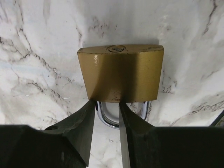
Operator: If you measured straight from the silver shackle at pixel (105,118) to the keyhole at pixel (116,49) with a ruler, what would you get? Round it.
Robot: 9 cm
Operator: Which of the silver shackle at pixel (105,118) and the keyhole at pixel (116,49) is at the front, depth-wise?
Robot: The keyhole
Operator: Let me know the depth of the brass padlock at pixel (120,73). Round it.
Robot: 11 cm
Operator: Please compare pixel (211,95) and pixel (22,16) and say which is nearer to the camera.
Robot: Pixel (22,16)
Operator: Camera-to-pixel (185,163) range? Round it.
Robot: 3 cm
